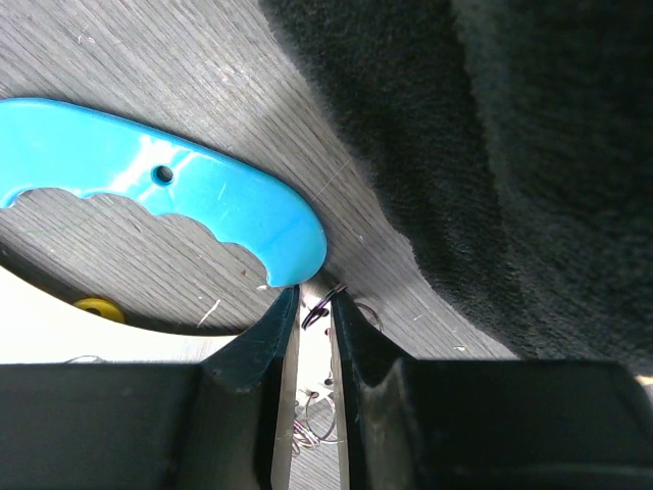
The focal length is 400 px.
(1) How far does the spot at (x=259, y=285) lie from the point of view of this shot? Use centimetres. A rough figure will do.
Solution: 15 cm.
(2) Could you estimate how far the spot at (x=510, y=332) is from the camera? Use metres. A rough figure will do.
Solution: 0.10 m.
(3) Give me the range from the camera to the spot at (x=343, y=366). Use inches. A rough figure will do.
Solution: 3 in.
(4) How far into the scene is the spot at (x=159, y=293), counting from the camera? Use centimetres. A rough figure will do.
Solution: 15 cm.
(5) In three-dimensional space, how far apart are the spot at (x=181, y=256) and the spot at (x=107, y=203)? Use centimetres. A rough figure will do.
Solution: 3 cm.
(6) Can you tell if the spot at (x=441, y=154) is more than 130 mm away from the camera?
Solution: No.
